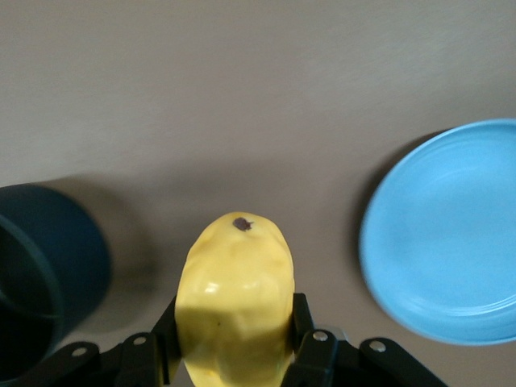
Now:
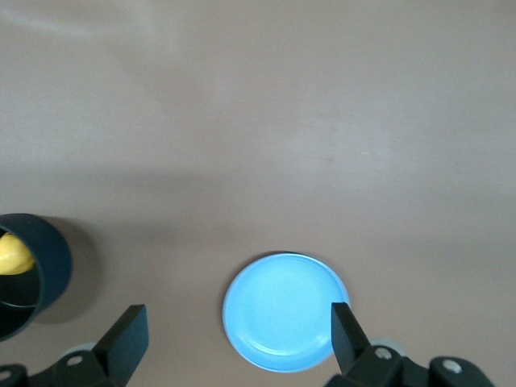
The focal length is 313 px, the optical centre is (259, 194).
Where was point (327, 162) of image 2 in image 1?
out of view
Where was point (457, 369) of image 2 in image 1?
on the gripper
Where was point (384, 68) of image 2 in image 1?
out of view
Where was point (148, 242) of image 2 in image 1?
[199, 179]
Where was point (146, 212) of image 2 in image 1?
[181, 130]
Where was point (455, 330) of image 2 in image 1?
out of view
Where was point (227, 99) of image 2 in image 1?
out of view
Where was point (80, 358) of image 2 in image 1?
on the gripper
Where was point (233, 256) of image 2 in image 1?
[349, 165]
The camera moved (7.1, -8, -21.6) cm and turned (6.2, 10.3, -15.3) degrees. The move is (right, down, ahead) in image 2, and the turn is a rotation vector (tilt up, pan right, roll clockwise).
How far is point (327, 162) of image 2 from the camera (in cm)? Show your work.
In image 1: out of view, so can't triangulate
Depth: about 49.3 cm
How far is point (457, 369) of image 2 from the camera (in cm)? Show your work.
In image 1: it moves with the camera, so can't triangulate
Depth: about 9.2 cm
